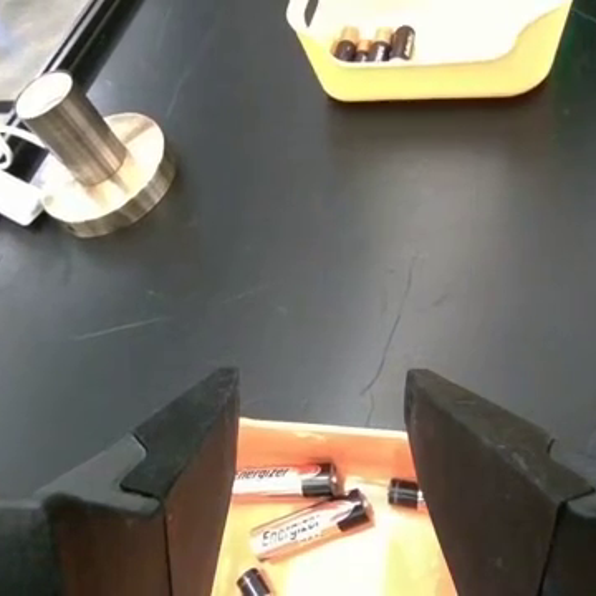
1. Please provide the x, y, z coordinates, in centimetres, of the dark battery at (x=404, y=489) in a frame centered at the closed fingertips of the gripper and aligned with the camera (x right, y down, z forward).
(4.6, 6.1, 12.1)
